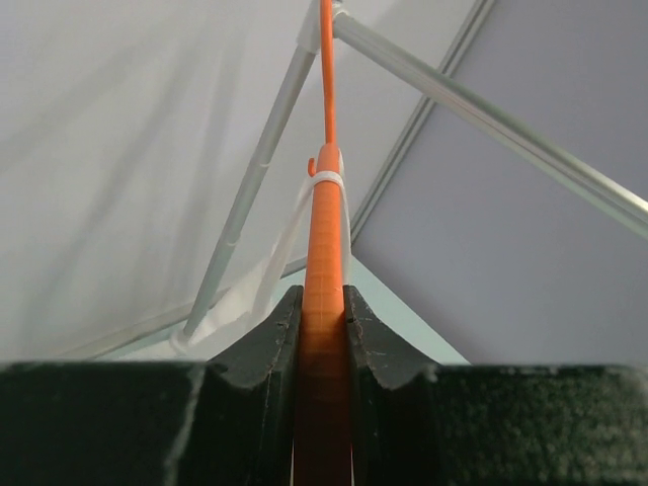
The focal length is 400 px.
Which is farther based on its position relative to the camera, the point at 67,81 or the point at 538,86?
the point at 538,86

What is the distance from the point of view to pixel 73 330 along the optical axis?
56.4 centimetres

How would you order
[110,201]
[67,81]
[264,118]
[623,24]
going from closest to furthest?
[67,81] < [110,201] < [264,118] < [623,24]

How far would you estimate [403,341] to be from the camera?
0.298ft

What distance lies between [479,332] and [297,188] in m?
0.570

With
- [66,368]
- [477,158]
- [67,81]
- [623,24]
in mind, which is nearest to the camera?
[66,368]

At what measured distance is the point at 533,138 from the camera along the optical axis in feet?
0.887

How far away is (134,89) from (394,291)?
2.703 feet

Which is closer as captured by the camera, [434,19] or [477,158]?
[434,19]

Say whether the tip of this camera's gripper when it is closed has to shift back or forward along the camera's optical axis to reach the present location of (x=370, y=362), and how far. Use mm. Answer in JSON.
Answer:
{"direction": "back", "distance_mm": 73}

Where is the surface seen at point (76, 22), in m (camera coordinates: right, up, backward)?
(-0.208, 0.185, -0.325)

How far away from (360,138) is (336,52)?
9.56 inches

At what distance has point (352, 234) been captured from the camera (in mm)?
1095

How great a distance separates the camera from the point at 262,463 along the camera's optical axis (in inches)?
2.42

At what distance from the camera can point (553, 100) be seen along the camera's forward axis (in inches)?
29.99

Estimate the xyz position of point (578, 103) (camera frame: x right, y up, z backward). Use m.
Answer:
(0.474, 0.268, -0.739)

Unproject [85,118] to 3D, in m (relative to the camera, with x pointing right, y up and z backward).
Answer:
(-0.236, 0.124, -0.382)

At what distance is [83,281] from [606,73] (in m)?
0.918

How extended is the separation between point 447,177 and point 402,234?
0.186 m

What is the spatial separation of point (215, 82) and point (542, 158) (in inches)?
14.34

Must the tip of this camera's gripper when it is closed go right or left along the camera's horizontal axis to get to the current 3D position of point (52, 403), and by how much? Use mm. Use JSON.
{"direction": "left", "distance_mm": 21}

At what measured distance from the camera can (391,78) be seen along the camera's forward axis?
739 millimetres

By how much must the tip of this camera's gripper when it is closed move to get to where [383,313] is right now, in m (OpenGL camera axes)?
(0.135, -0.143, -0.797)

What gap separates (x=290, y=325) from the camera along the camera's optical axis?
10.1 cm

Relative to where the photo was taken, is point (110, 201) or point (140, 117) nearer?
point (140, 117)

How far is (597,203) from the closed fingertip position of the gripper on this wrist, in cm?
21.8

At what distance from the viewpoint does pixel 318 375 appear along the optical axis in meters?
0.105
